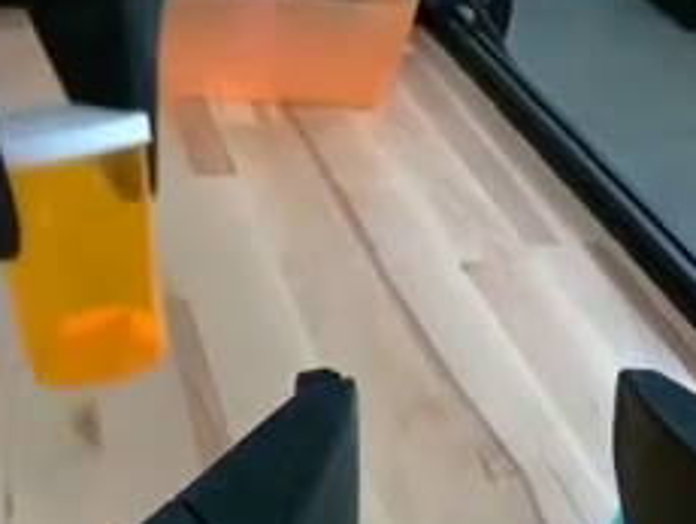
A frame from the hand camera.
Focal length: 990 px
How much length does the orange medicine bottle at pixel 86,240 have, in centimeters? Somewhere around 7.5 cm.
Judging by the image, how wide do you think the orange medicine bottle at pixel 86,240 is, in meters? That'd be about 0.034 m.
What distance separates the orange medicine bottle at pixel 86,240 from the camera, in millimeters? Looks like 256 mm.
